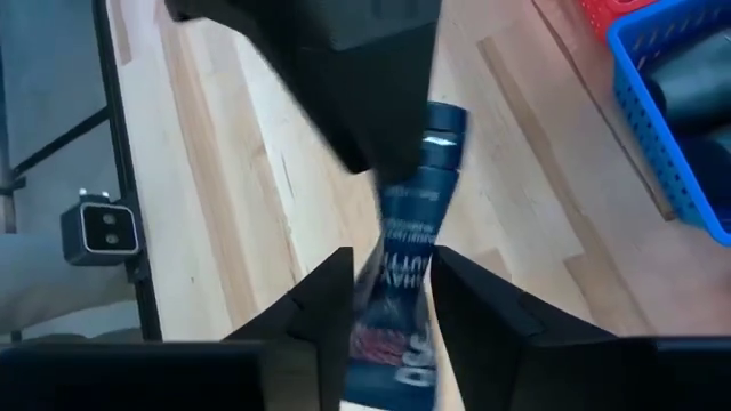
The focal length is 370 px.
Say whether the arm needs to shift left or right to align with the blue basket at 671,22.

right

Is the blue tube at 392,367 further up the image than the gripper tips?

no

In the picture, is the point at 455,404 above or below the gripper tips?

below

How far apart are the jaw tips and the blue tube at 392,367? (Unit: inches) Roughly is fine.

1 in

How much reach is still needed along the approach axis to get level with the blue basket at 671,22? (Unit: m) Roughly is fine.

0.10 m

